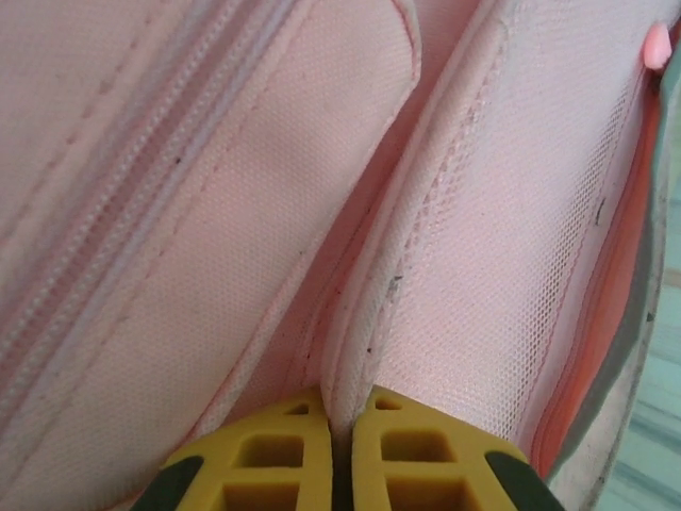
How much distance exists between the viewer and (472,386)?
117 millimetres

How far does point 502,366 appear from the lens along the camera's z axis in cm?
12.4

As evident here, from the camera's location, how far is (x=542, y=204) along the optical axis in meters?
0.124

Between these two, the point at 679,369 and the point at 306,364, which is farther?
the point at 679,369

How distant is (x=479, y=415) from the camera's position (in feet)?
0.393

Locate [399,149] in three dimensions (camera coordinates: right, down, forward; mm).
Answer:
(13, -22, 88)

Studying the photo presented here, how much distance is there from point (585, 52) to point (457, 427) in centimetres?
11.6

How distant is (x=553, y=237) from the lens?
0.131 m

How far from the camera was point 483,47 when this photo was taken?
8.6 centimetres

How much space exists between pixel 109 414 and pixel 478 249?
9.0 centimetres

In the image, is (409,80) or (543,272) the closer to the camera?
(409,80)

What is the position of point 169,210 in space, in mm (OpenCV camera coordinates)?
(-24, -6, 60)

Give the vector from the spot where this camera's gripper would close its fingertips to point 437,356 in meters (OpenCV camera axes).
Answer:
(0.025, -0.008, 0.013)

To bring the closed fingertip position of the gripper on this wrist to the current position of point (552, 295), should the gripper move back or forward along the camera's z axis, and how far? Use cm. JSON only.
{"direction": "forward", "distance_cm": 4.0}

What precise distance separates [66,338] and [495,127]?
99 mm

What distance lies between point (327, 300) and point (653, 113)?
14.3 cm

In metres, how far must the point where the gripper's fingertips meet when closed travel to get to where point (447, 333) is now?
0.034

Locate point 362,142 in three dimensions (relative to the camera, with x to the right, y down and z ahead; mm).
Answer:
(5, -21, 79)

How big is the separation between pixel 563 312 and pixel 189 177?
0.422 ft

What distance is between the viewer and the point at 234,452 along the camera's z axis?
0.065 metres

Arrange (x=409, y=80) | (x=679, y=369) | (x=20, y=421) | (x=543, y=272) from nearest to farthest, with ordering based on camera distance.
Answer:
(x=20, y=421) → (x=409, y=80) → (x=543, y=272) → (x=679, y=369)

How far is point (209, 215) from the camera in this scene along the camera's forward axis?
6.4 cm

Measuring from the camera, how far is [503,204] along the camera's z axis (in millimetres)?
113

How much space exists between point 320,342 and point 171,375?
0.099ft

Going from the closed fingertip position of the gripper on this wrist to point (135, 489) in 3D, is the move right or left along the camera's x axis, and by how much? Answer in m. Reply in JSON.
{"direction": "left", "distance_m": 0.035}

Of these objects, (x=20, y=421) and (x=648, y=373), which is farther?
(x=648, y=373)

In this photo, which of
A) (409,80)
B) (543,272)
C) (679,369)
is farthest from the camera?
(679,369)
